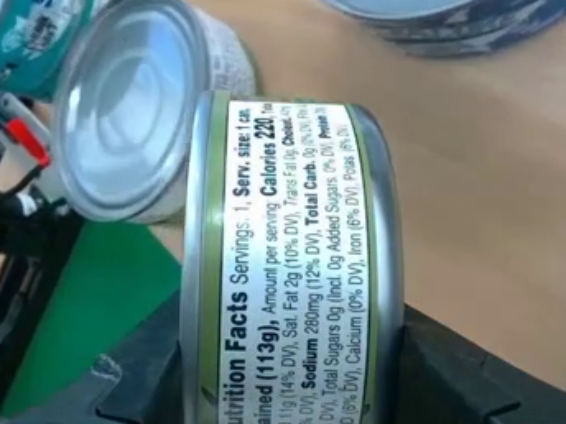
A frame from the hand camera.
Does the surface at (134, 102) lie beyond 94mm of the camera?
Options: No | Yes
Yes

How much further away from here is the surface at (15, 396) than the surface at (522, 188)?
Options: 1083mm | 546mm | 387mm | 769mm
387mm

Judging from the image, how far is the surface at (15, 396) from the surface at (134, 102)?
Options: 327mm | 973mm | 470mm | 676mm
470mm

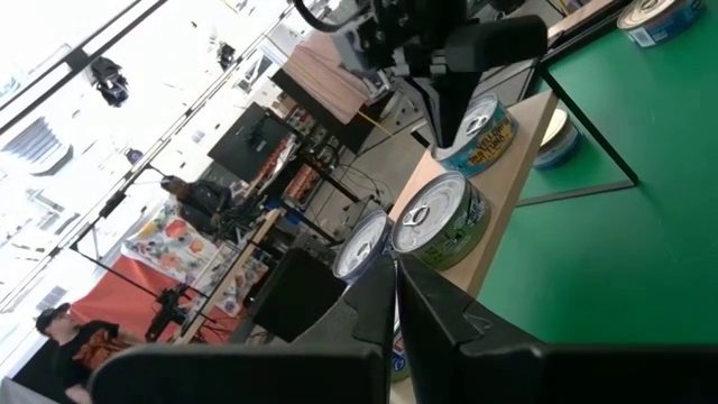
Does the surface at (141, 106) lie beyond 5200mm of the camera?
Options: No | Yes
No

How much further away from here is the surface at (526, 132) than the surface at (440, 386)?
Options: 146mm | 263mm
263mm

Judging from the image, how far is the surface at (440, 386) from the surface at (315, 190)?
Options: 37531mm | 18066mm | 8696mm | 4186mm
4186mm

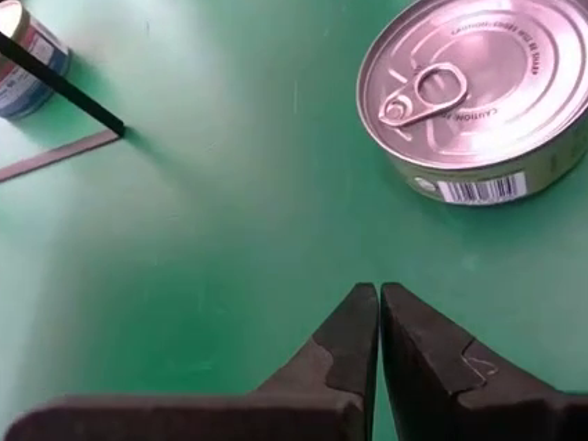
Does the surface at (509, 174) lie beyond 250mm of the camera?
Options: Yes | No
No

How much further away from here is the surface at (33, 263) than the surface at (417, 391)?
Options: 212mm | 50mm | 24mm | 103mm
212mm

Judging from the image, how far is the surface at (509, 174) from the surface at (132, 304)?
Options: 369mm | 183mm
183mm

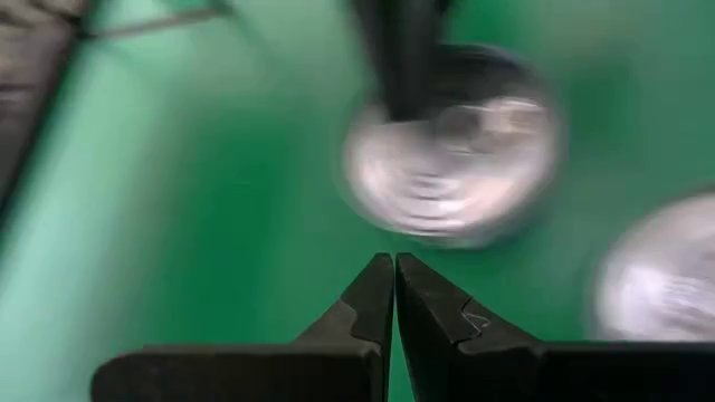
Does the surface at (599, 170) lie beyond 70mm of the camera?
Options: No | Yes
Yes

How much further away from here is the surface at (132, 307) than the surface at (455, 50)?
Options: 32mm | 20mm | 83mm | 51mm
83mm

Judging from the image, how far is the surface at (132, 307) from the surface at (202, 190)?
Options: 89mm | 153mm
89mm

